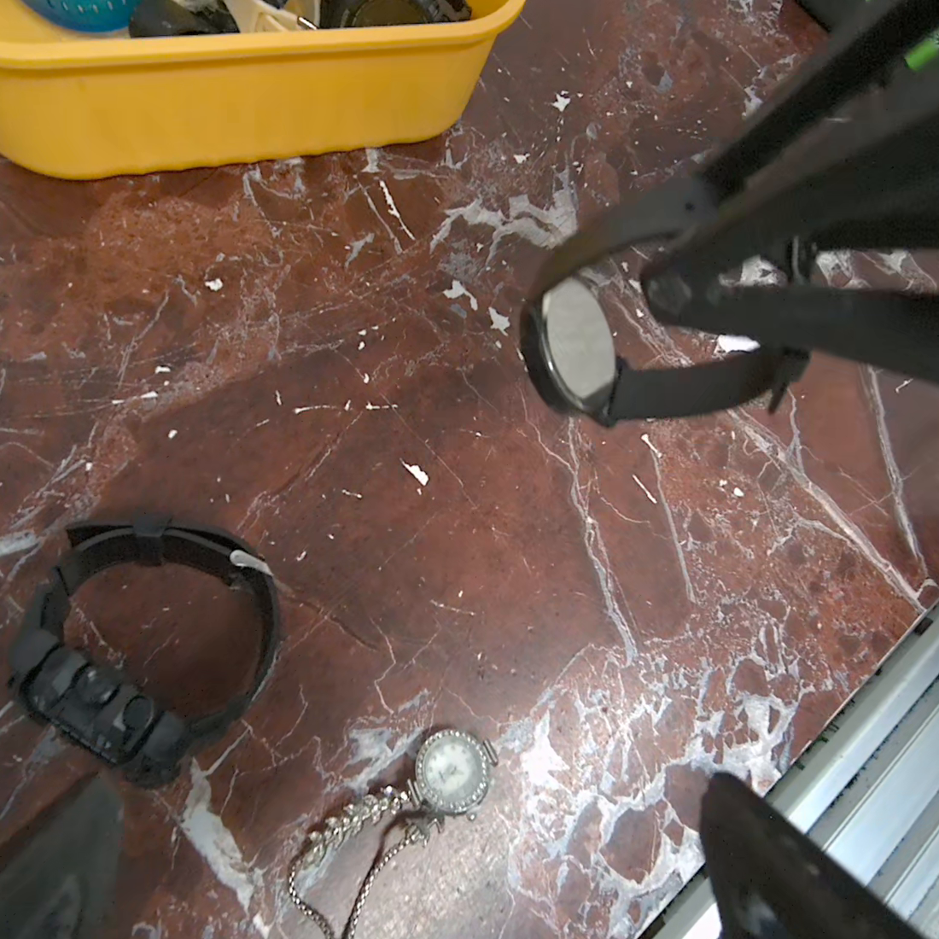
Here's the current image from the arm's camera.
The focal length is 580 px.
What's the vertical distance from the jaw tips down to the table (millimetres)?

118

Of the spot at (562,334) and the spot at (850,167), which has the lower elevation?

spot at (562,334)

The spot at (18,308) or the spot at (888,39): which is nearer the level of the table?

spot at (18,308)

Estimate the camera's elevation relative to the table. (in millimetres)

221

